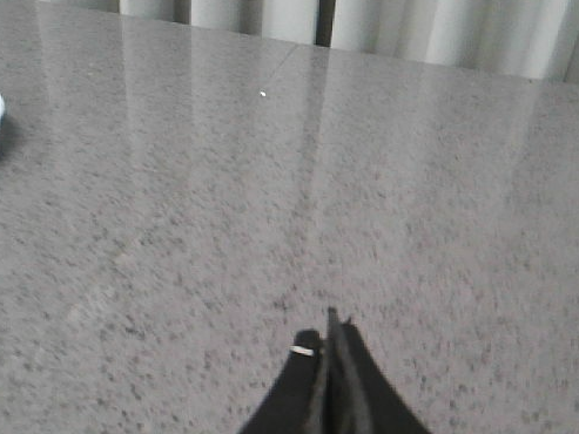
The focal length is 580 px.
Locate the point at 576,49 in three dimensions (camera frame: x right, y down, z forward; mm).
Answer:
(334, -195, 662)

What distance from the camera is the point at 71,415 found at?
204mm

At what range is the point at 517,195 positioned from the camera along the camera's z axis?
383mm

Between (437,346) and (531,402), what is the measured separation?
0.04 metres

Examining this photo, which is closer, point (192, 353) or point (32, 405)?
point (32, 405)

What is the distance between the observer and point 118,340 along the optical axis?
0.24m

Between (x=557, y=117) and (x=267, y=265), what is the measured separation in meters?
0.38

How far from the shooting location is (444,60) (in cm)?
67.0

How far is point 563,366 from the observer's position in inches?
9.60

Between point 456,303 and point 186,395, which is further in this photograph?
point 456,303

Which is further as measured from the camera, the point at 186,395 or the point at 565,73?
the point at 565,73

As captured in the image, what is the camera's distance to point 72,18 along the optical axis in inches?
26.38

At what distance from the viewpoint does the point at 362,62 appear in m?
0.64

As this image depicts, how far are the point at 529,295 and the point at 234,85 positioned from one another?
0.34m

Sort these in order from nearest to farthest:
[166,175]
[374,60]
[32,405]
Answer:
[32,405], [166,175], [374,60]

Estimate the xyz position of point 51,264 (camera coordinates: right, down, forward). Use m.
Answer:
(-0.110, 0.022, 0.276)

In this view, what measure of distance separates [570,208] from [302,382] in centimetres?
34.0

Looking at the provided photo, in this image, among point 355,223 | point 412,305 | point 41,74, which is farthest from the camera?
point 41,74

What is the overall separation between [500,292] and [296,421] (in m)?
0.23

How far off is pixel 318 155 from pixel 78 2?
1.576 ft

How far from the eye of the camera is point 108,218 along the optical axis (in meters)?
0.31

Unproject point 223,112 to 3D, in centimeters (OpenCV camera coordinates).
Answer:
(-5.2, -8.4, 46.6)

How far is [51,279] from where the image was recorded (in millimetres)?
266
